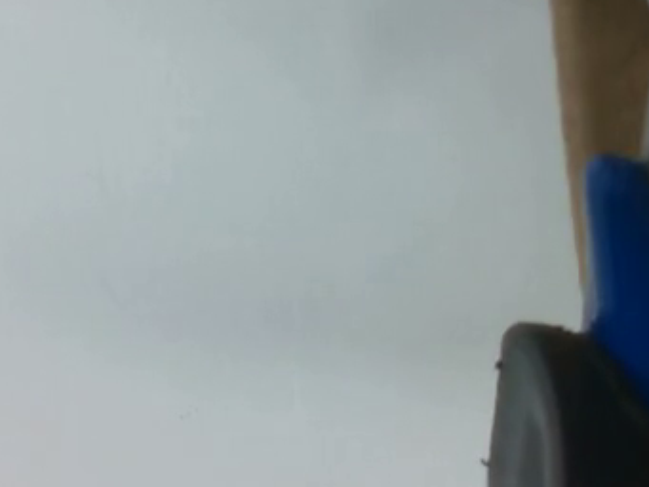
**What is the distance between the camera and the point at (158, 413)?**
305 mm.

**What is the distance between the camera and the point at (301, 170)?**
283 mm.

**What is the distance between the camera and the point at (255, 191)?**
280 mm.

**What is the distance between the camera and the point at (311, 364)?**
325 mm.

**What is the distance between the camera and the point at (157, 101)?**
260 mm.

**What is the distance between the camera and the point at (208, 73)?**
259 mm.

